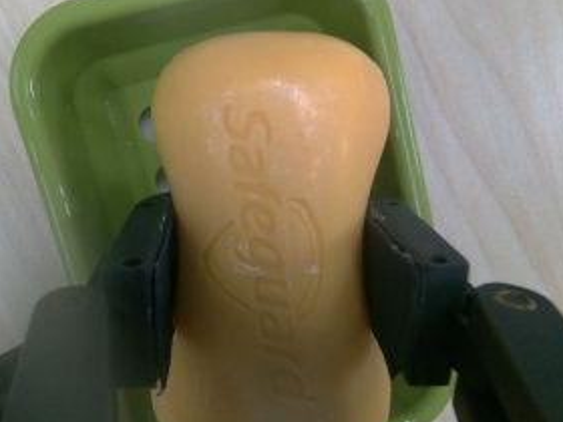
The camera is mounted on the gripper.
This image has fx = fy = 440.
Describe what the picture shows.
An orange bar of Safeguard soap sits between two dark gripper fingers over a green dish on a pale wood-grain surface.
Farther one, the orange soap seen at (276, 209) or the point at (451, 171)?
the point at (451, 171)
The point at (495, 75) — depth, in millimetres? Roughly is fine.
154 mm
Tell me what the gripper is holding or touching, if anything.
The gripper's dark fingers are against the sides of an orange bar of soap.
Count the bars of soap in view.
There is one bar of soap.
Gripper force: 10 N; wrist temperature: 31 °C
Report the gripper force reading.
10 N
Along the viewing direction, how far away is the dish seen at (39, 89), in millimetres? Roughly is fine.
93 mm
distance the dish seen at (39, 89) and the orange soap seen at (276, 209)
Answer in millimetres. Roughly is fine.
62 mm
